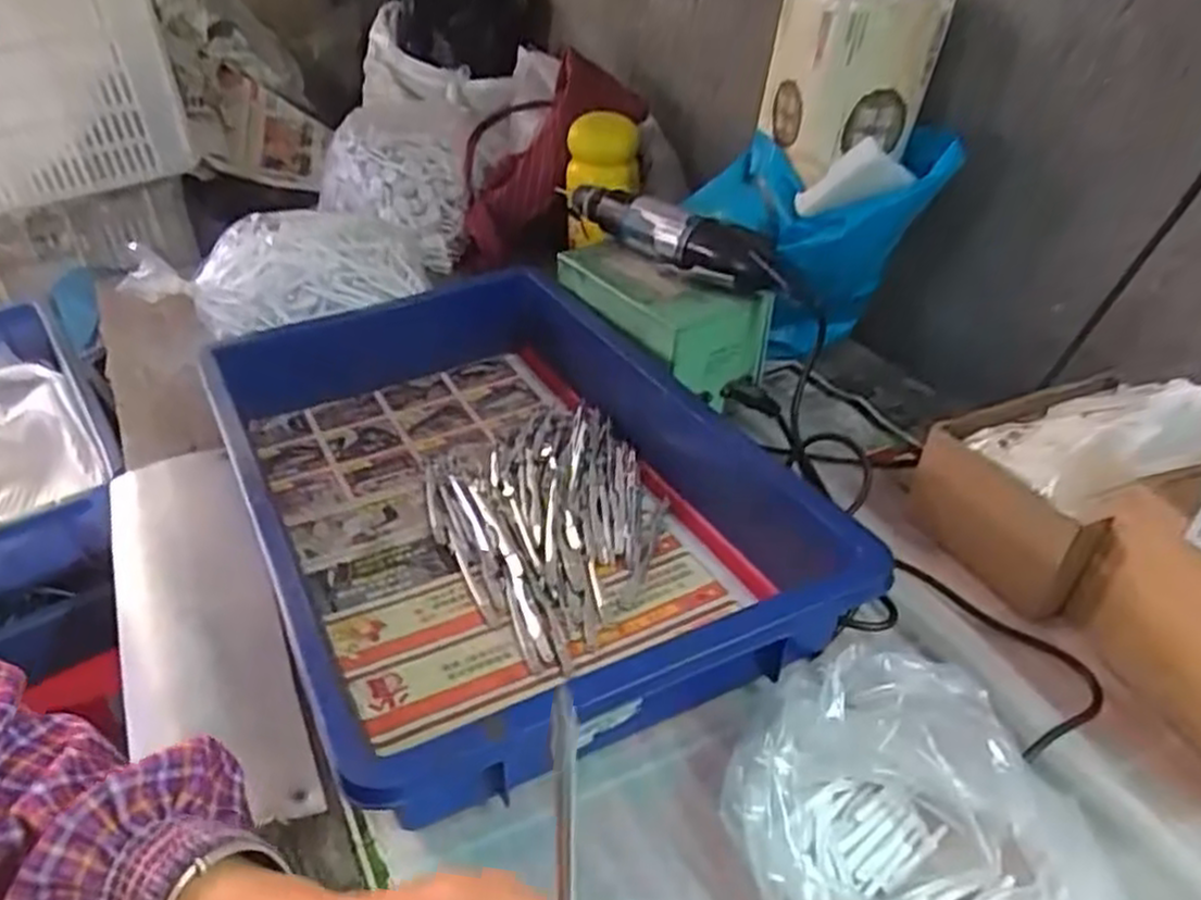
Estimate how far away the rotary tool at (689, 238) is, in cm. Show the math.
Opposite edges: (566, 201), (783, 274)
Real size across the view ≈ 17.7 cm
Apparent size = √((783 − 566)² + (274 − 201)²) = 229 px
Focal length ≈ 810 px
Distance = focal length × real size / apparent size = 810 × 17.7 / 229 = 62.6 cm
